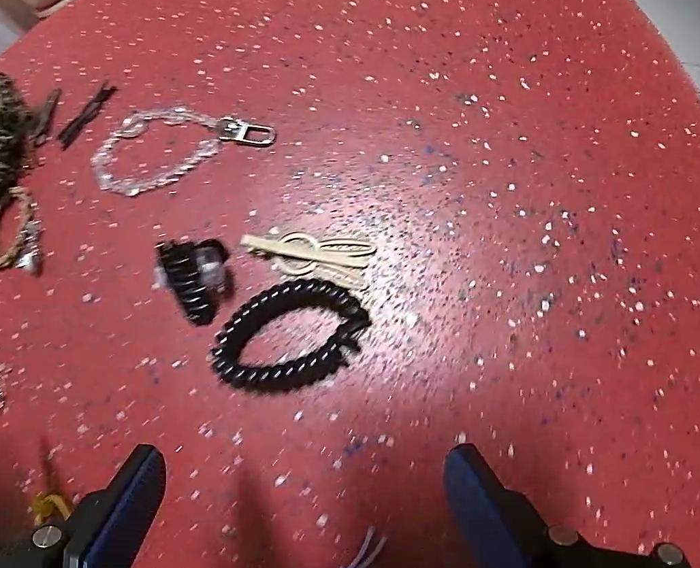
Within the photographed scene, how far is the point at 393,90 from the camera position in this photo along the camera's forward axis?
0.195m

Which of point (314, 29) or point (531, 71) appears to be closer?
point (531, 71)

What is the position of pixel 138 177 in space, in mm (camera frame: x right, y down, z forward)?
(-115, -63, 207)

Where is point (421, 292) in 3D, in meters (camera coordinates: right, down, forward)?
(0.029, 0.003, 0.169)

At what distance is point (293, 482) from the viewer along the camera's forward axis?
6.20 inches

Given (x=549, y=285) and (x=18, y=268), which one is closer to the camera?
(x=549, y=285)

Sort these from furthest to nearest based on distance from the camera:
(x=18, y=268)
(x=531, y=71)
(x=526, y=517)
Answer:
(x=18, y=268)
(x=531, y=71)
(x=526, y=517)

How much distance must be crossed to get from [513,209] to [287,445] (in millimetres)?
139

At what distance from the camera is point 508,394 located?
155 mm

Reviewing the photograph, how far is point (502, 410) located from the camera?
0.503ft

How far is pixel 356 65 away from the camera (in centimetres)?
20.3

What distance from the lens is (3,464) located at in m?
0.180

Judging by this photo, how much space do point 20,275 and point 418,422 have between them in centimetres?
25.1

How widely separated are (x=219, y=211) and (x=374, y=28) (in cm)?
13.8

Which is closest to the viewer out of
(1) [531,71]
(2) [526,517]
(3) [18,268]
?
(2) [526,517]

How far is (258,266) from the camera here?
18.3cm

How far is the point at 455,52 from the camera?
0.197 meters

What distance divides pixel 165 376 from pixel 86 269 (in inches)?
3.26

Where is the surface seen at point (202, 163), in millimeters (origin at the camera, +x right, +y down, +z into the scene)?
(-74, -64, 201)

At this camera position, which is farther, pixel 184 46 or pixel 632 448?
pixel 184 46

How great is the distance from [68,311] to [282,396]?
0.442 ft

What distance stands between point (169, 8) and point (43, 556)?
340 millimetres

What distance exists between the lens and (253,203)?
0.191m
